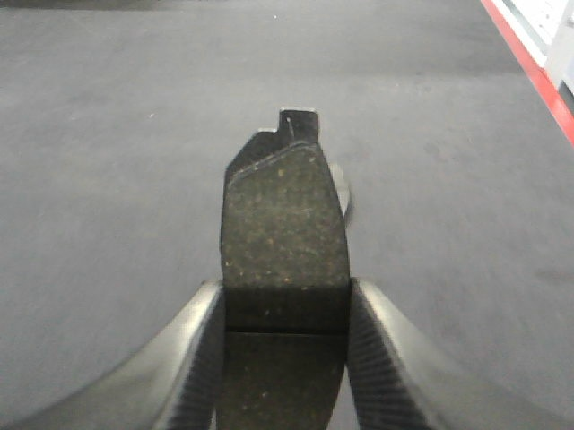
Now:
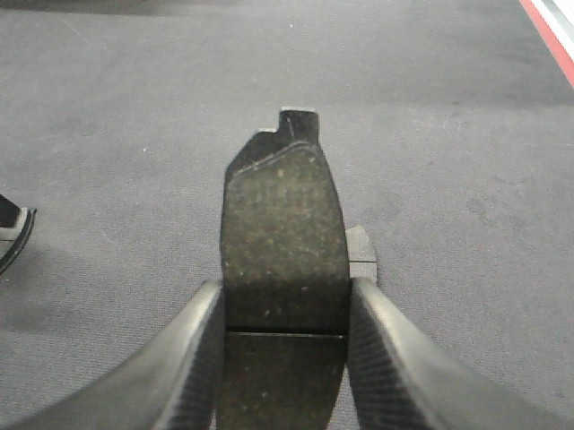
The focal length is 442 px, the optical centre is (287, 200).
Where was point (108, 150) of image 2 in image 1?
[120, 116]
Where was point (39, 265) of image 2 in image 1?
[69, 201]
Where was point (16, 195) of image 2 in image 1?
[44, 152]
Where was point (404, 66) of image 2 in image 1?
[374, 46]
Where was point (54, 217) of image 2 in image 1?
[78, 166]
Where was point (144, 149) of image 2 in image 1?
[151, 114]
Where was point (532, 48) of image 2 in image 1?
[484, 30]
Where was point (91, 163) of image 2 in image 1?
[106, 126]
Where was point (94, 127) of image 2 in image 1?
[106, 99]
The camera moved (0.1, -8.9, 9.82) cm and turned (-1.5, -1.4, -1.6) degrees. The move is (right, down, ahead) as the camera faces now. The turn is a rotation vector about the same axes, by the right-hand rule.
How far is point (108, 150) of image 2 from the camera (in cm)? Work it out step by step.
Same point in image 1: (120, 116)
Lens distortion: small
With the camera's turn undone = (120, 116) rotated by (1.5, 1.4, 1.6) degrees = (134, 100)
Shift in y = 100 - 150 = -50 px
Pixels from centre = 100 - 200 = -100 px
Depth = (focal length · move down - pixels from centre · move ahead) / shift = (442 · (-8.9) - (-100) · 9.82) / (-50) = (-3933.8 - (-982)) / (-50) = -2951.8 / (-50) = 59.0 cm
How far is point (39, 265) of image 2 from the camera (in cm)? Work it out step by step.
Same point in image 1: (69, 201)
Lens distortion: small
With the camera's turn undone = (69, 201) rotated by (1.5, 1.4, 1.6) degrees = (82, 184)
Shift in y = 184 - 265 = -81 px
Pixels from centre = 184 - 200 = -16 px
Depth = (focal length · move down - pixels from centre · move ahead) / shift = (442 · (-8.9) - (-16) · 9.82) / (-81) = (-3933.8 - (-157.12)) / (-81) = -3776.68 / (-81) = 46.6 cm
